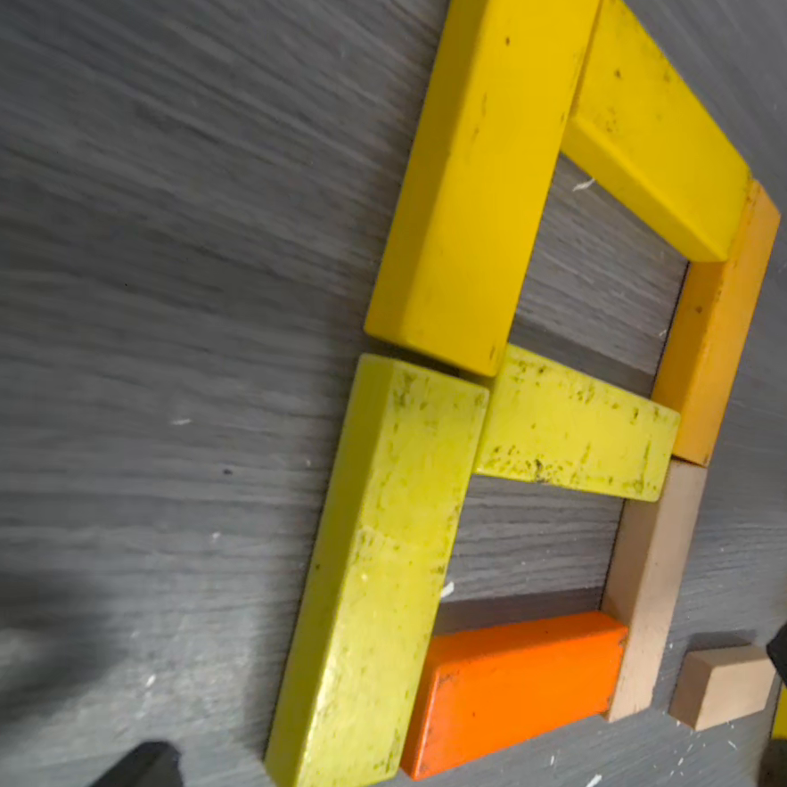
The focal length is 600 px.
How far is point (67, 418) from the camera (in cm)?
9.5
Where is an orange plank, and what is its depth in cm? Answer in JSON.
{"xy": [512, 681], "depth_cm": 16.5}
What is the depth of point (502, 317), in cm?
13.4
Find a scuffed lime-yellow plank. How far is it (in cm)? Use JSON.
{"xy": [416, 413], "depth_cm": 12.3}
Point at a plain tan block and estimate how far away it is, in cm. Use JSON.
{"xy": [654, 533], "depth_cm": 20.2}
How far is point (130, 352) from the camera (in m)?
0.099
